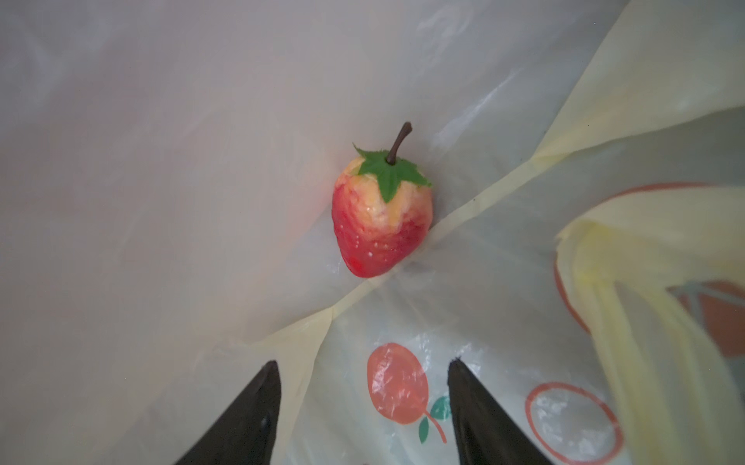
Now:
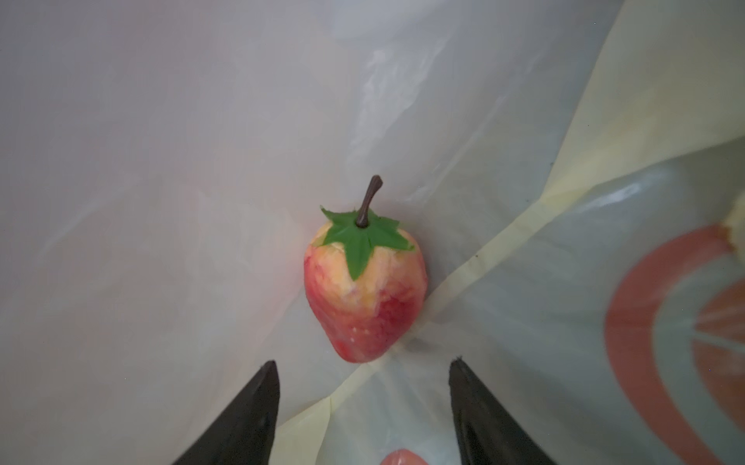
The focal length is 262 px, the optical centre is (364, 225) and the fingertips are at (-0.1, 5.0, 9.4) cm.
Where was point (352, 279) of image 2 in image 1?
[383, 202]
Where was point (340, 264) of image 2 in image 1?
[373, 190]
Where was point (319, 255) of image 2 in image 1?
[354, 183]
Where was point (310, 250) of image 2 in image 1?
[344, 179]
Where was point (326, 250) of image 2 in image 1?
[360, 179]
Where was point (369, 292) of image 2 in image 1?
[395, 214]
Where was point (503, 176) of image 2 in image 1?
[505, 137]
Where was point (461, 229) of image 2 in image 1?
[464, 177]
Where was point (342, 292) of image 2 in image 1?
[373, 212]
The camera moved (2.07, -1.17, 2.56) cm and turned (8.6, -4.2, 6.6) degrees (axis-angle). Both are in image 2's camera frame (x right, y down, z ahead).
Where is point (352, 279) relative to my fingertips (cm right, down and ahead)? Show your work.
Same point in image 1: (383, 202)
Lens distortion: small
With the camera's turn undone = (383, 202) rotated by (-8.6, 4.2, -6.6) degrees = (402, 238)
Parallax in x = 402 − 352 = 50 px
Pixels from centre = 402 − 364 = 38 px
Depth = (focal length × move right − pixels from centre × move ahead) / parallax = (262 × 2.07 − 38 × 2.56) / 50 = (542.34 − 97.28) / 50 = 445.06 / 50 = 8.9 cm
Right of the camera = (x − centre x) × depth / focal length = (352 − 364) × 8.9 / 262 = -0.4 cm
Down from the camera = (y − centre y) × depth / focal length = (279 − 225) × 8.9 / 262 = 1.8 cm
From the fingertips = (right, down, depth) − fingertips = (-0.4, 1.8, 8.9) − (-0.1, 5.0, 9.4) = (-0.3, -3.2, -0.5) cm
Would closing now pinch that exact spot? no
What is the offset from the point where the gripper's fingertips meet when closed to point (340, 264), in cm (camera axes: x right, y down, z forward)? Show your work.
Same point in image 1: (373, 190)
Lens distortion: small
With the camera's turn undone = (373, 190) rotated by (-8.6, 4.2, -6.6) degrees = (390, 227)
Parallax in x = 390 − 340 = 50 px
Pixels from centre = 390 − 364 = 26 px
Depth = (focal length × move right − pixels from centre × move ahead) / parallax = (262 × 2.07 − 26 × 2.56) / 50 = (542.34 − 66.56) / 50 = 475.78 / 50 = 9.5 cm
Right of the camera = (x − centre x) × depth / focal length = (340 − 364) × 9.5 / 262 = -0.9 cm
Down from the camera = (y − centre y) × depth / focal length = (264 − 225) × 9.5 / 262 = 1.4 cm
From the fingertips = (right, down, depth) − fingertips = (-0.9, 1.4, 9.5) − (-0.1, 5.0, 9.4) = (-0.8, -3.6, 0.1) cm
Would closing now pinch that exact spot? no
